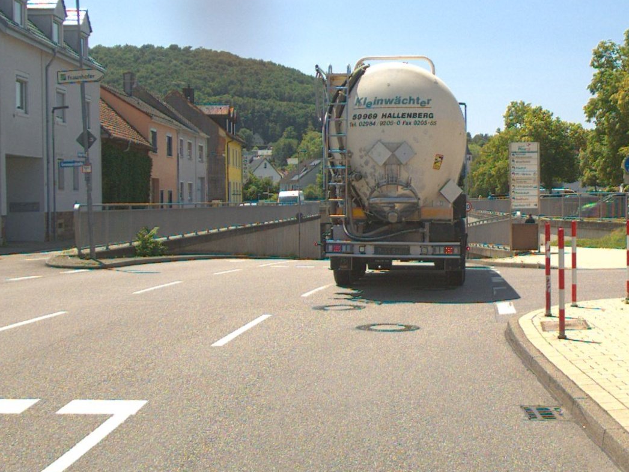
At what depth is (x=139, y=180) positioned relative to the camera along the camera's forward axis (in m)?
56.7

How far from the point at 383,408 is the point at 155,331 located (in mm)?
5117

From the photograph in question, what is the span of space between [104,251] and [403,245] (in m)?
15.9

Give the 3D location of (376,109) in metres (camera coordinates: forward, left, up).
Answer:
(15.91, -1.02, 1.99)

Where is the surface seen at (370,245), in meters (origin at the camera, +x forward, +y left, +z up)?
(15.92, -0.93, -0.15)

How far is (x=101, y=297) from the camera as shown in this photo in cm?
1619

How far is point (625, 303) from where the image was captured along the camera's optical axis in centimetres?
1258

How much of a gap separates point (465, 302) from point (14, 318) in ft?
21.5

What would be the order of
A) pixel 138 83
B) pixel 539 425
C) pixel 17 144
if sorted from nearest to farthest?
pixel 539 425 → pixel 17 144 → pixel 138 83

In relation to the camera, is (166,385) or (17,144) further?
(17,144)

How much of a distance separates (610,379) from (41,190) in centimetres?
3626

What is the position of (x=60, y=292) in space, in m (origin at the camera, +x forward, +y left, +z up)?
(17.35, 4.39, -0.93)

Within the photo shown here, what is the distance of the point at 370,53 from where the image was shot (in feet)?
53.8

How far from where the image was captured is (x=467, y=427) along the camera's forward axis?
22.0 ft

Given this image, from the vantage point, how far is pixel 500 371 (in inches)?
352

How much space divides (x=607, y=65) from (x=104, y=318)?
43.2 metres

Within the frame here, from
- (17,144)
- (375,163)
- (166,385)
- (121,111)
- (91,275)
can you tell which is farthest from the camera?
(121,111)

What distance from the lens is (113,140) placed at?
52015 millimetres

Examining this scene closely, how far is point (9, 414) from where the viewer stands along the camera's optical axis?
723cm

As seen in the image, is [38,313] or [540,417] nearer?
[540,417]

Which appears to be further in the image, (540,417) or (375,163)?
(375,163)

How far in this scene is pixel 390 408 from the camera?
23.9ft

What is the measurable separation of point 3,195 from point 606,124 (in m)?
29.2
